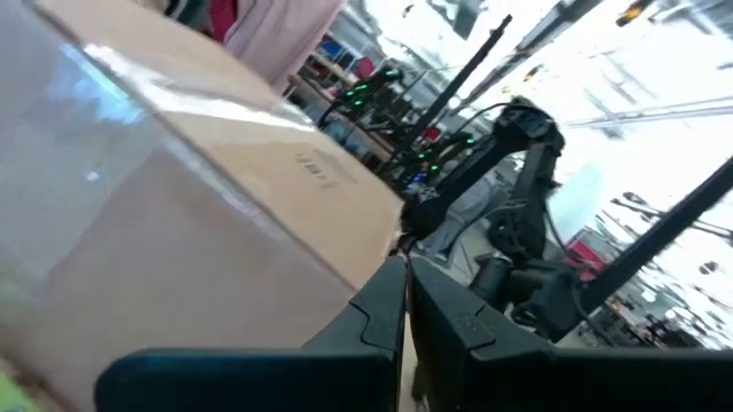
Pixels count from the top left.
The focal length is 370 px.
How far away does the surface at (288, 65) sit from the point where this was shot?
Somewhere near 340.7 centimeters.
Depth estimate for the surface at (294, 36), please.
316.8 centimeters.
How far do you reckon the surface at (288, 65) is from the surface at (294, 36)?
Somewhere around 31.0 centimeters.
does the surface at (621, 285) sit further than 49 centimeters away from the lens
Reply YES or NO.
YES.
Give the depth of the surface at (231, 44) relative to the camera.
Looks like 270.5 centimeters.
